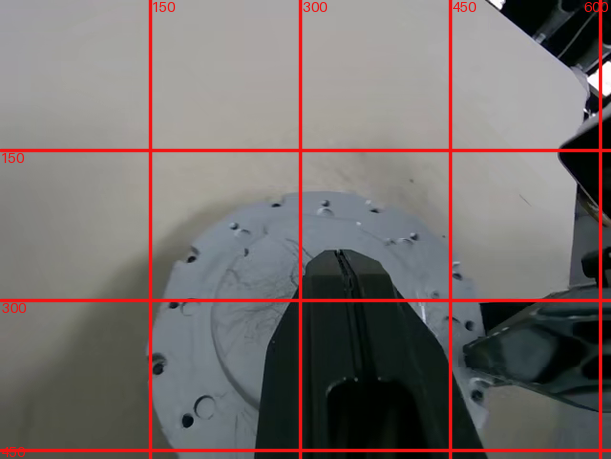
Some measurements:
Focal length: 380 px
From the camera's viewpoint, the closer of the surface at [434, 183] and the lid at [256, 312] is the lid at [256, 312].
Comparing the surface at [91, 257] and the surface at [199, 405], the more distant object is the surface at [91, 257].
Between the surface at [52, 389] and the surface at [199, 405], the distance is 44 mm.
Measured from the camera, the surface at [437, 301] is 111 mm away.
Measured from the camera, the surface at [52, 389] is 99 mm away.
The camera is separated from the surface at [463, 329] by 105 mm.
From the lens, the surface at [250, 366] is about 93 mm away.
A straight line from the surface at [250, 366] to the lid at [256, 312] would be 14 mm long.
